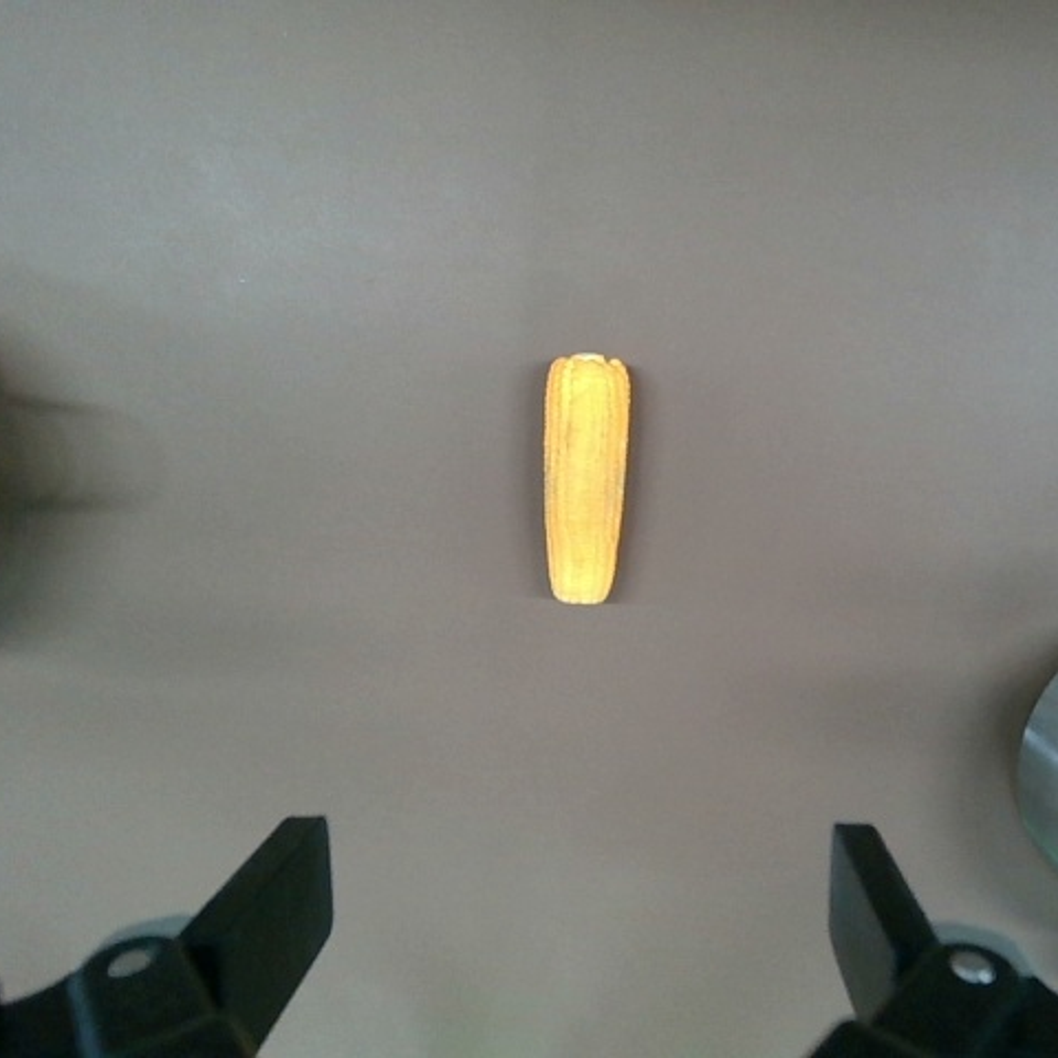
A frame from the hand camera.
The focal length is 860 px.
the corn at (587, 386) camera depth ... 502 millimeters
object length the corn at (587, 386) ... 154 millimeters
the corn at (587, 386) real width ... 48 millimeters
